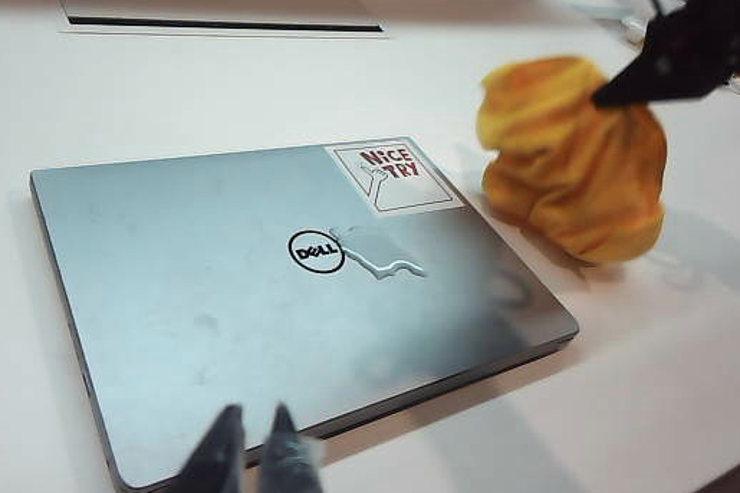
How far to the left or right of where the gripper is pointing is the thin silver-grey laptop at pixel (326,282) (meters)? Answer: I'd say 0.010 meters to the right.
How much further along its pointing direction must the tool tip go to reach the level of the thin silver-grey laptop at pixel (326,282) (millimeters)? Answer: Approx. 273 millimeters.
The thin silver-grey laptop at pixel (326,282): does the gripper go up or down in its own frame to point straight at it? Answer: The gripper should go down.
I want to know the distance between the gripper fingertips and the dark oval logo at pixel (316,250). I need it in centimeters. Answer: Something like 35.3 centimeters.
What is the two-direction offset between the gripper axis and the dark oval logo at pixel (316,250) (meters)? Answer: Go 0.003 meters to the right and 0.186 meters down.
